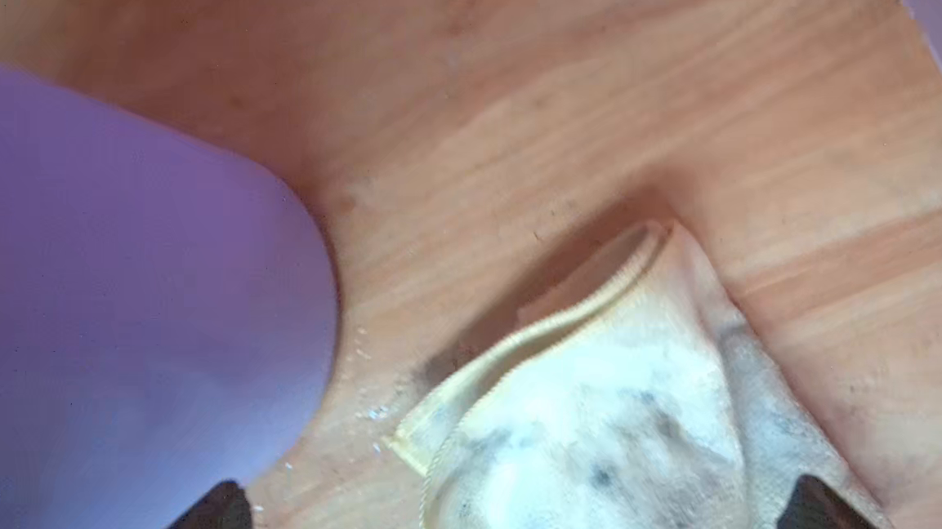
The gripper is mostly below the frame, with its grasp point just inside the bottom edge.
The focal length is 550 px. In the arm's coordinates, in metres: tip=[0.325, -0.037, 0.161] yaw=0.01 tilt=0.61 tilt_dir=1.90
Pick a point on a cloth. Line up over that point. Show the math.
Cloth: at (610, 451)
Going straight down, the gripper lands at: (592, 375)
Gap right in the image ≈ 0.007 m
Gap up in the image ≈ -0.029 m
Image right, in the arm's axes = (cos(yaw), sin(yaw)) = (cos(0.01), sin(0.01)) = (1.000, 0.010)
Image up, in the arm's axes = (-sin(yaw), cos(yaw)) = (-0.010, 1.000)
Move = gap right × image right + gap up × image up = 0.007 × (1.000, 0.010) + (-0.029) × (-0.010, 1.000) = (0.007, -0.029) m
Goal = tip + move = (0.325, -0.037) + (0.007, -0.029) = (0.332, -0.066) m
Length of the move = √(0.007² + (-0.029)²) = 0.030 m
Lined up to begin with (within 0.02 m)? 0.030 ≥ 0.02, so no
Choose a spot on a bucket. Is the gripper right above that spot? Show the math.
Bucket: at (43, 288)
Going straight down, the gripper lands at: (592, 375)
Gap right in the image ≈ -0.106 m
Gap up in the image ≈ 0.035 m
Image right, in the arm's axes = (cos(yaw), sin(yaw)) = (cos(0.01), sin(0.01)) = (1.000, 0.010)
Image up, in the arm's axes = (-sin(yaw), cos(yaw)) = (-0.010, 1.000)
Move = gap right × image right + gap up × image up = -0.106 × (1.000, 0.010) + 0.035 × (-0.010, 1.000) = (-0.106, 0.034) m
Goal = tip + move = (0.325, -0.037) + (-0.106, 0.034) = (0.219, -0.003) m
Length of the move = √((-0.106)² + 0.034²) = 0.111 m
Lined up (within 0.02 m)? 0.111 ≥ 0.02, so no
